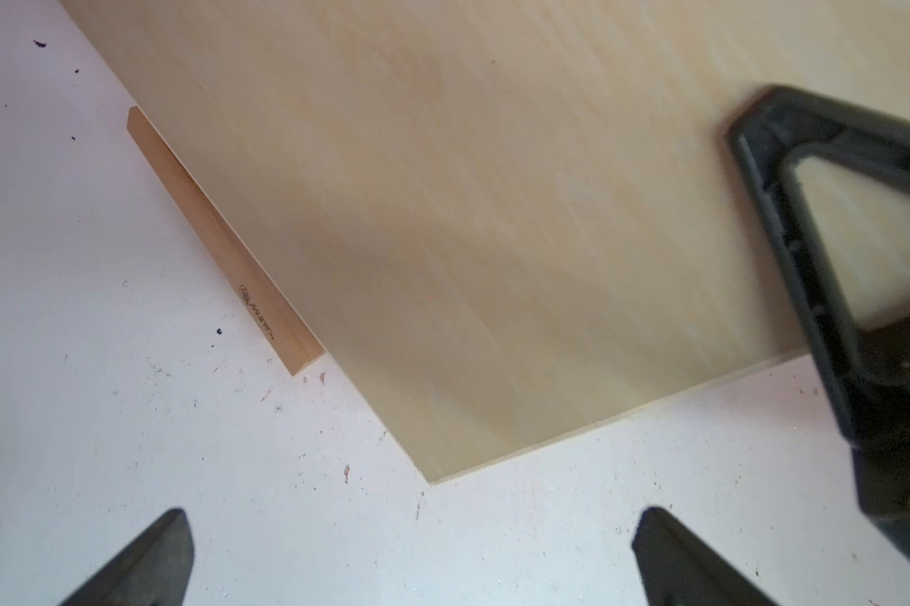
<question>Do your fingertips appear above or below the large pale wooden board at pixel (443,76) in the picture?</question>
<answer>below</answer>
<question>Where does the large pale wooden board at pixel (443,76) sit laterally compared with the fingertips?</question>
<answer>0.9 cm to the right</answer>
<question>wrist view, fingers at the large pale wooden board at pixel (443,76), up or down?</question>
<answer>up</answer>
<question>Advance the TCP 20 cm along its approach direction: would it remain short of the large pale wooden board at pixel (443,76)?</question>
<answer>no</answer>
